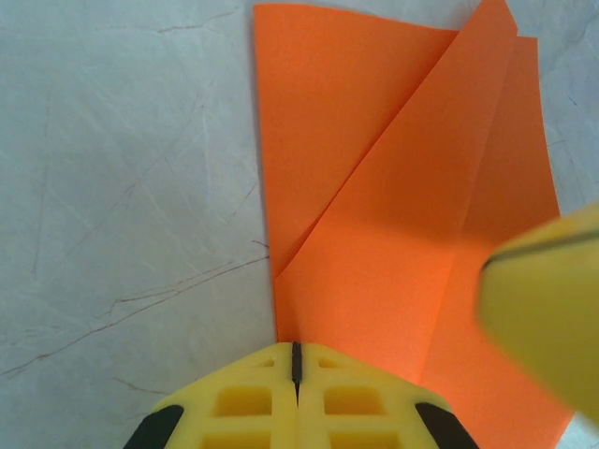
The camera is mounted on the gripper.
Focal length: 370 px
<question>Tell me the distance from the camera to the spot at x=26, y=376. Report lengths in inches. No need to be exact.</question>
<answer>About 3 inches.</answer>
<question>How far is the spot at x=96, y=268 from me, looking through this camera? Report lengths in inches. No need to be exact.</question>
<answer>About 3 inches.</answer>
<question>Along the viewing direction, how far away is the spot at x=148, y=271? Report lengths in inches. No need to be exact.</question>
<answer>About 3 inches.</answer>
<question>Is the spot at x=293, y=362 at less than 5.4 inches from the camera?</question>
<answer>Yep.</answer>
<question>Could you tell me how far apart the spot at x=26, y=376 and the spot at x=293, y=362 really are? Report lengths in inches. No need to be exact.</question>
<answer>About 2 inches.</answer>
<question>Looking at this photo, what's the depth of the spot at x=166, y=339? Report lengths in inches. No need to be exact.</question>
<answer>About 3 inches.</answer>
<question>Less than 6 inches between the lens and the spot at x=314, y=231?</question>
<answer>Yep.</answer>
